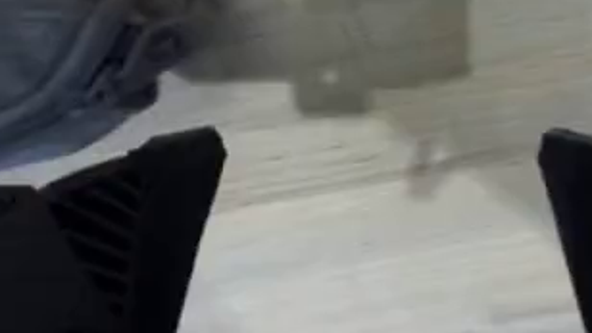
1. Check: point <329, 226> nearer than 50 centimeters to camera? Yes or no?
yes
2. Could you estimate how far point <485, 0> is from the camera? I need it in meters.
0.251 meters
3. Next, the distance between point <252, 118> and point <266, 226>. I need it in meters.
0.054 meters
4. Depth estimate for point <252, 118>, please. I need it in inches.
11.2 inches
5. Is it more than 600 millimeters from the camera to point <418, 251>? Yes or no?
no
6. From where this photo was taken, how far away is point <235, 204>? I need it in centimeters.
30.9 centimeters
